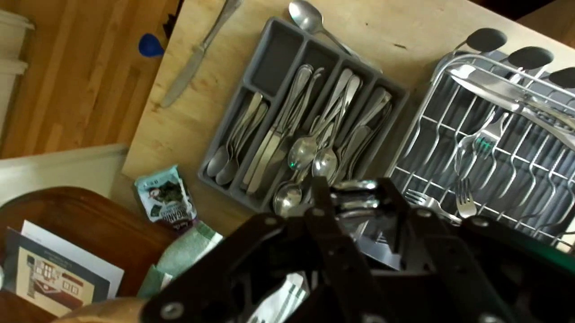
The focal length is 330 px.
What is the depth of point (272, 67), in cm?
58.1
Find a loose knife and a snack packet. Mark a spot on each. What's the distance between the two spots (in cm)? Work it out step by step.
Loose knife: pixel (191, 69), depth: about 60.1 cm
Snack packet: pixel (164, 197), depth: about 61.0 cm
Gap across the image: about 24.1 cm
Depth gap = 61.0 - 60.1 = 0.9 cm
Straight-line distance = sqrt(gap across the image^2 + depth gap^2) = sqrt(24.1^2 + 0.9^2) = 24.1 cm
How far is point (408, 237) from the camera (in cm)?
12.4
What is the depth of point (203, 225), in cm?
49.7
